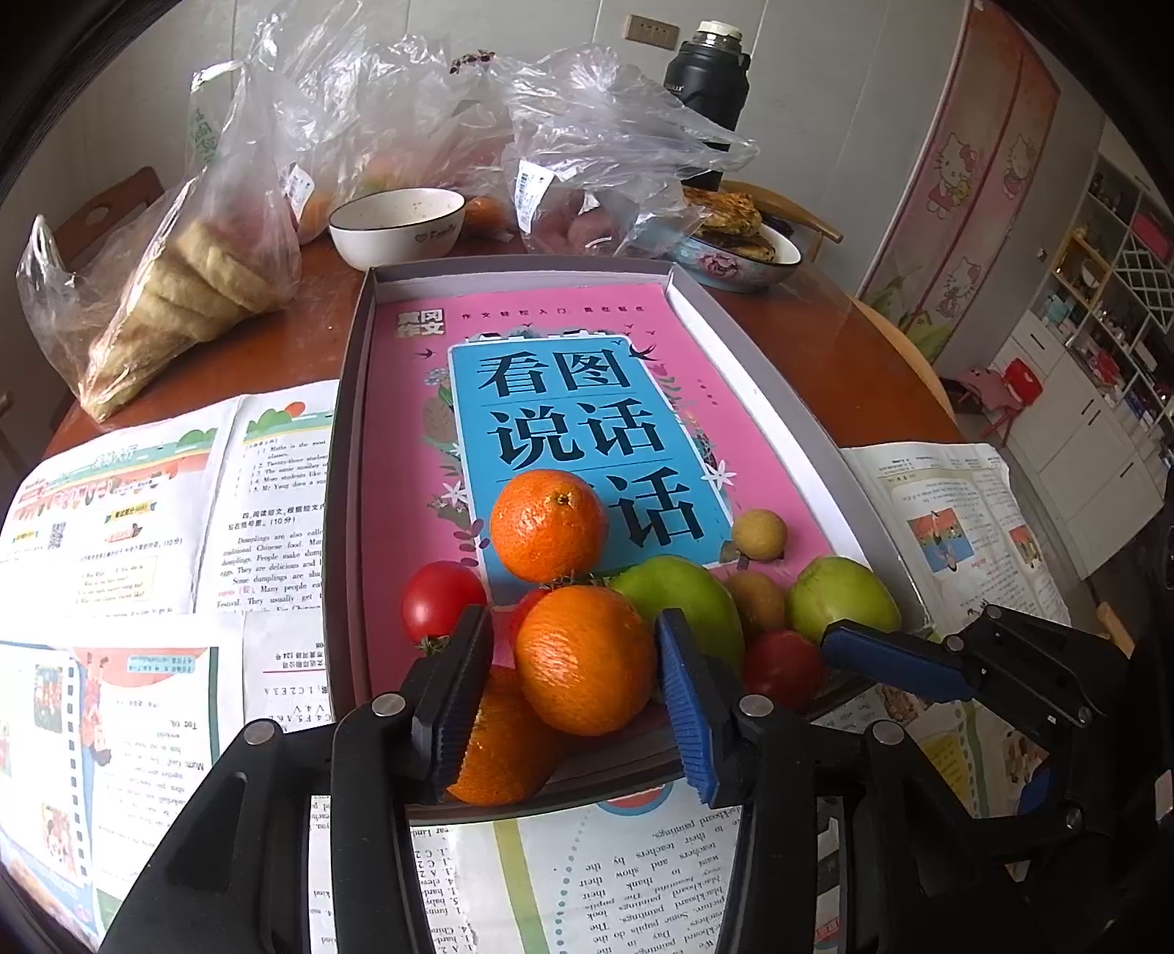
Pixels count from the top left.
The orange at (585,654), when compared with the white bowl at (373,243) in the photo, sits on the right.
Along the image's vertical axis, the white bowl at (373,243) is displaced from the tomato at (442,588) in this direction: up.
the on-screen vertical direction for getting the white bowl at (373,243) to the orange at (585,654) is down
toward the white bowl at (373,243), the camera-relative depth direction for the tomato at (442,588): farther
